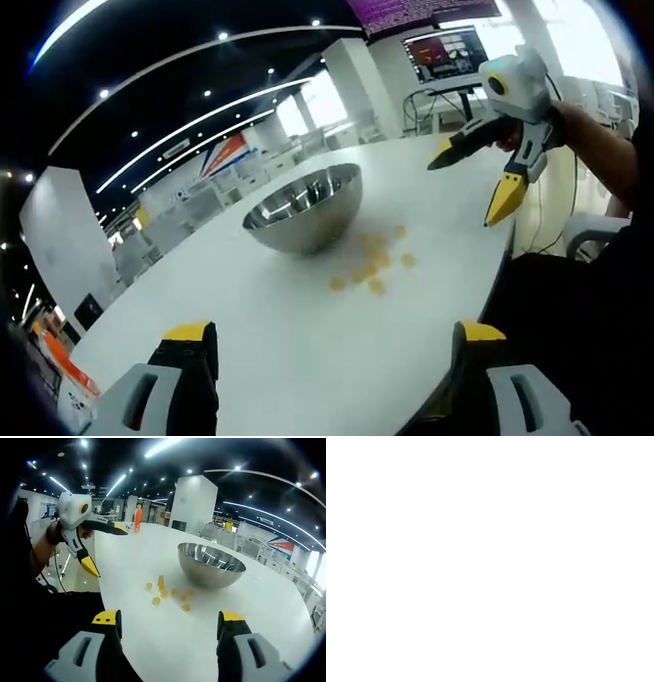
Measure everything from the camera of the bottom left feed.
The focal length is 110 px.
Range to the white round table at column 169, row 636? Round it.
14 centimetres
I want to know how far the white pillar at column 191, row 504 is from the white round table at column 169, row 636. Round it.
330 centimetres
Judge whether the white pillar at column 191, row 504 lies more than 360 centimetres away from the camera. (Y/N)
N
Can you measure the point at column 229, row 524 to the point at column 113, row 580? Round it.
271 centimetres
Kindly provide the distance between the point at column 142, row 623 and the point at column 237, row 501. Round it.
548 centimetres
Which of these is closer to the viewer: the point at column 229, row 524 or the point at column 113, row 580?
the point at column 113, row 580
